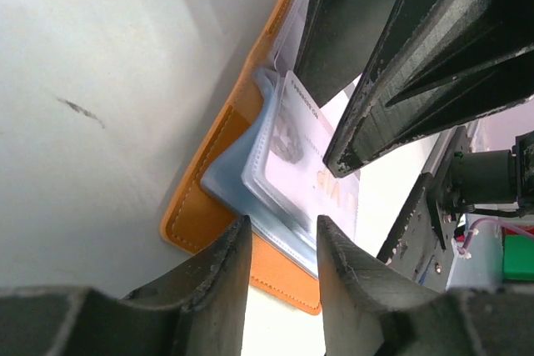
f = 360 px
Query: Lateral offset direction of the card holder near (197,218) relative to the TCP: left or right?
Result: Pretty sure it's left.
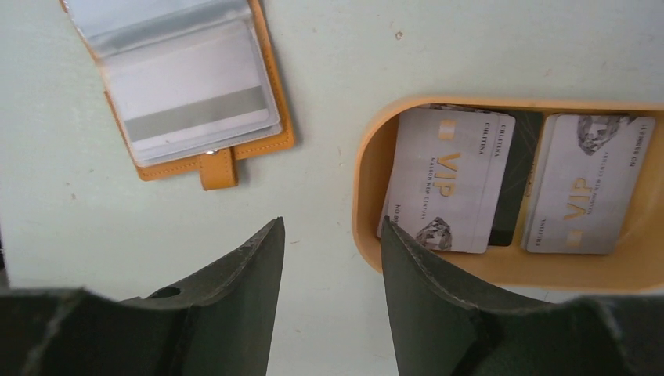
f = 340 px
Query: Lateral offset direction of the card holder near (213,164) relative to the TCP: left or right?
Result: Pretty sure it's left.
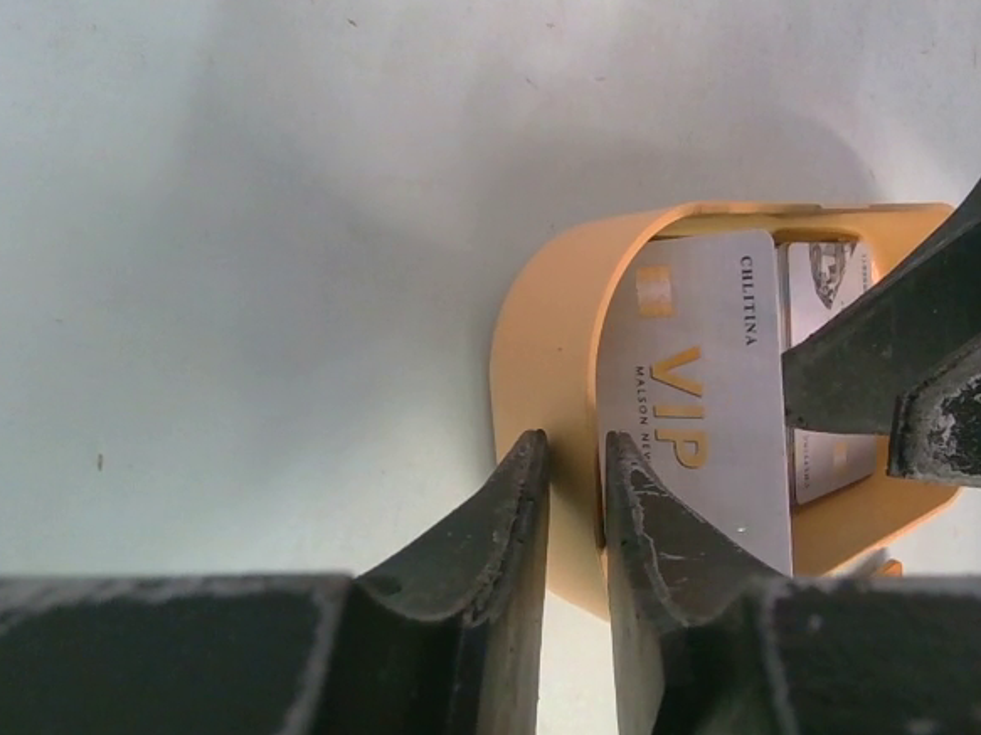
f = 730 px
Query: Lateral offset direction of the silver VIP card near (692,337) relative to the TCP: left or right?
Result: Pretty sure it's right.
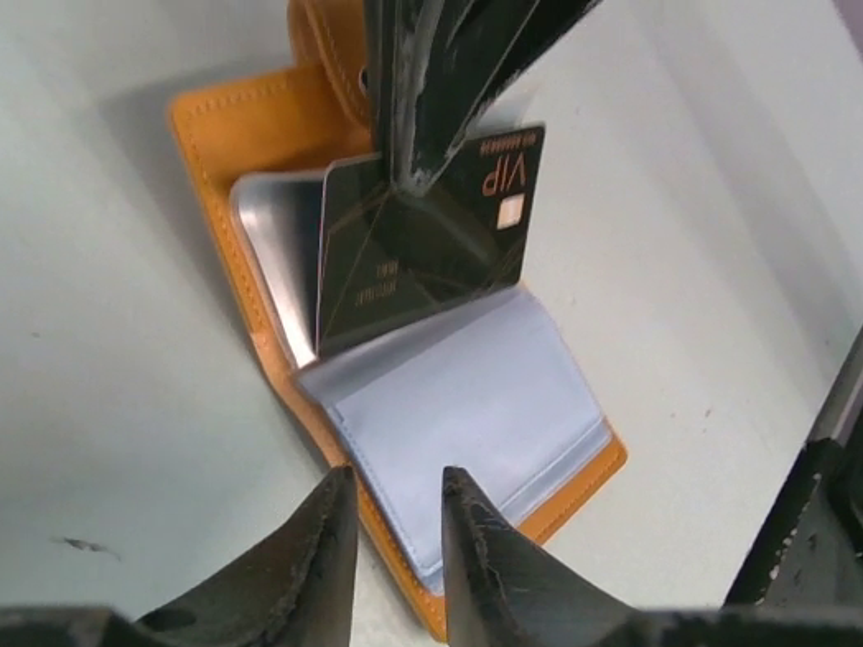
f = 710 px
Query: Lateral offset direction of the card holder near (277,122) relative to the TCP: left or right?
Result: Pretty sure it's left.
